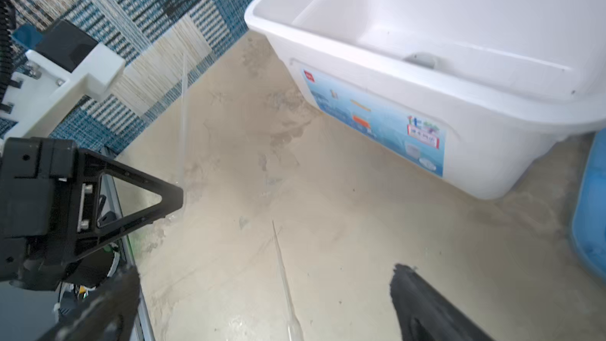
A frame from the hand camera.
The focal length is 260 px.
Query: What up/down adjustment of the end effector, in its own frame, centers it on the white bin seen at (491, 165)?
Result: 0.8 in down.
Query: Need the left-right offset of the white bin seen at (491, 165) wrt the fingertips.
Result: 6.9 in to the right.
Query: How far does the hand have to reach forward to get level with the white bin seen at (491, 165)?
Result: 4.1 in.
